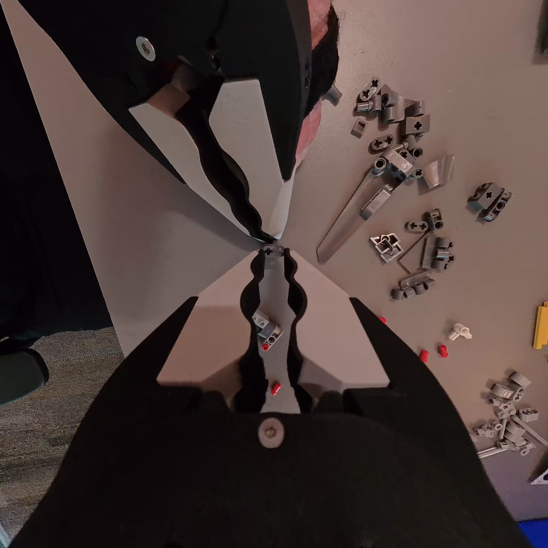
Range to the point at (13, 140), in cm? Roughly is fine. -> It's 25 centimeters away.
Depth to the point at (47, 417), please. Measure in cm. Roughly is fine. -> Estimated at 110 centimeters.
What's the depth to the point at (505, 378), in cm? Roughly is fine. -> It's about 21 centimeters away.
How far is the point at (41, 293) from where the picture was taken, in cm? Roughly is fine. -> 33 centimeters.
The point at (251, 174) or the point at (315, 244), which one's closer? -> That's the point at (251, 174).
